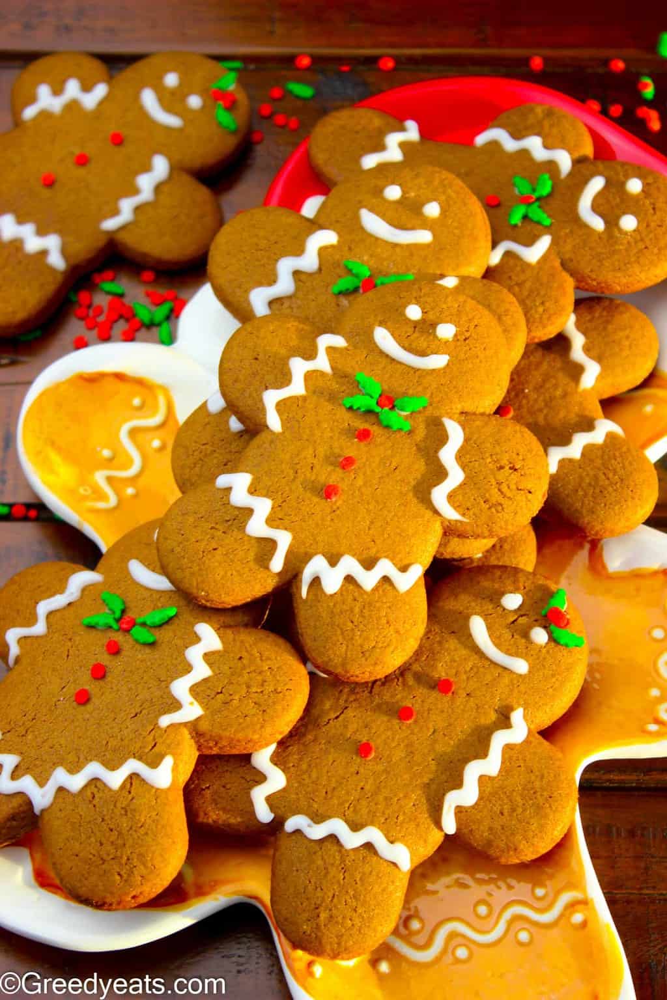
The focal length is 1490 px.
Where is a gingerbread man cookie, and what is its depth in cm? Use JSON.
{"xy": [356, 471], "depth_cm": 35.3}
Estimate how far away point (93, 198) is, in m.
0.444
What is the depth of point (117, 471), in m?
0.414
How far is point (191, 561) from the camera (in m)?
0.348
